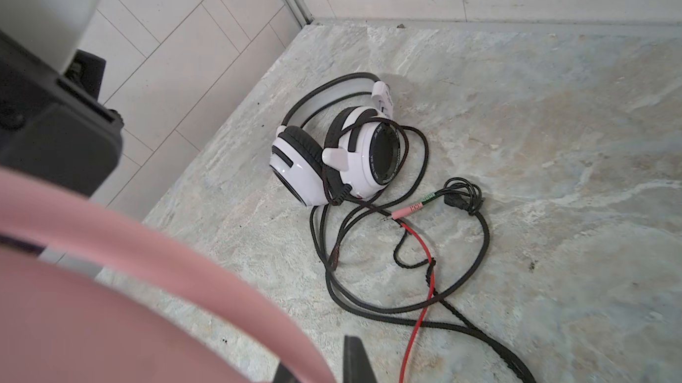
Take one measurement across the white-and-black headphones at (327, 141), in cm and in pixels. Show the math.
True span ≈ 14.5 cm
Edge pixels: (271, 153), (395, 128)
Span in pixels = √((395 − 271)² + (153 − 128)²) = 126 px
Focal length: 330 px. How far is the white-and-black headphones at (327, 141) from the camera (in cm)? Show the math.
Depth = focal length × true span ÷ span in pixels = 330 × 14.5 ÷ 126 = 38.0 cm
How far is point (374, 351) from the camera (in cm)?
31.6
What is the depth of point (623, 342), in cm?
23.8
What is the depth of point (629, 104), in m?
0.323
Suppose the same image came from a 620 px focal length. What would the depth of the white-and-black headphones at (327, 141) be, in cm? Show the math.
Depth = focal length × true span ÷ span in pixels = 620 × 14.5 ÷ 126 = 71.3 cm
